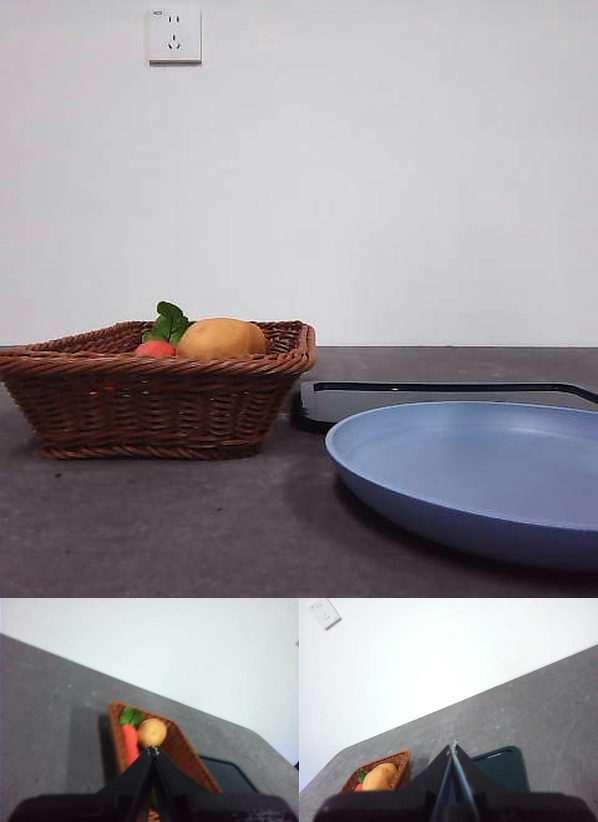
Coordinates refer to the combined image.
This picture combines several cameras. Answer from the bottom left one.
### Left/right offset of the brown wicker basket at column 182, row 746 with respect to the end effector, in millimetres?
right by 66 millimetres

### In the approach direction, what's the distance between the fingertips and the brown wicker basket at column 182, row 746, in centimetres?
30.8 centimetres

